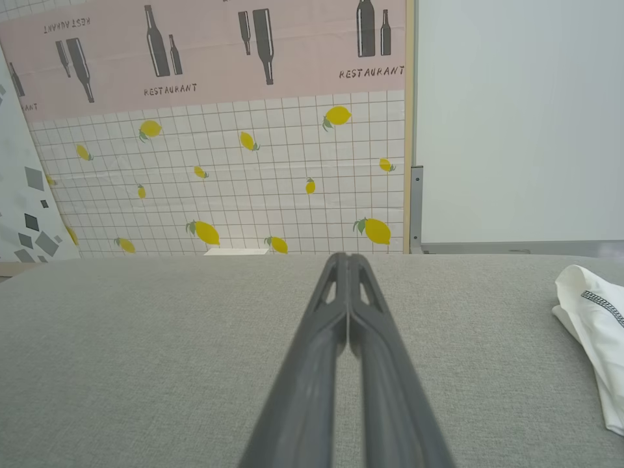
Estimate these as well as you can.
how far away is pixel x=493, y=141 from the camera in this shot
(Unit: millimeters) 962 millimeters
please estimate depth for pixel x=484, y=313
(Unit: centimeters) 33.9 centimeters
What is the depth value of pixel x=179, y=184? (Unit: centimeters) 109.4 centimeters
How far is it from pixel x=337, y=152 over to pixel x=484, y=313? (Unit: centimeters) 69.7 centimeters
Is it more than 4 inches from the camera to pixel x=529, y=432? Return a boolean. true
